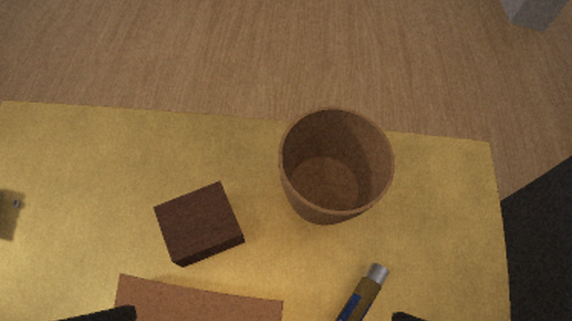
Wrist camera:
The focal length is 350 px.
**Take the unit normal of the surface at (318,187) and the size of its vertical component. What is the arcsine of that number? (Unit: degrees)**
90

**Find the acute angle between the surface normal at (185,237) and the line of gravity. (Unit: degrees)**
0

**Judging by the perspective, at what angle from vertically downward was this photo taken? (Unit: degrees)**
25

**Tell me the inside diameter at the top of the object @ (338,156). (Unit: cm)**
9.0

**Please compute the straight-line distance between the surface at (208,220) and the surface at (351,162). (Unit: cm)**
15.2

